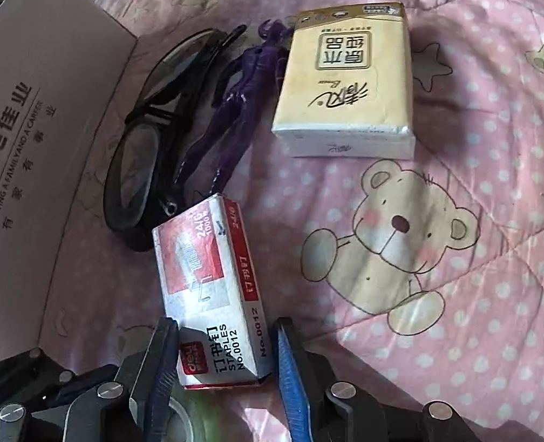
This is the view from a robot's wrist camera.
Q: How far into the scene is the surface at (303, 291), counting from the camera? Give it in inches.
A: 4.9 in
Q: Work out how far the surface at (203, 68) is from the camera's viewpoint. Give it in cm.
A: 16.2 cm
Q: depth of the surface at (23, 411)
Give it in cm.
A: 5.5 cm
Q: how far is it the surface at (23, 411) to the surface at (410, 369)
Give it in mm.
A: 118 mm
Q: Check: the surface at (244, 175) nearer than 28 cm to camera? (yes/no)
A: yes
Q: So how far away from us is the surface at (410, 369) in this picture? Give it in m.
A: 0.099 m
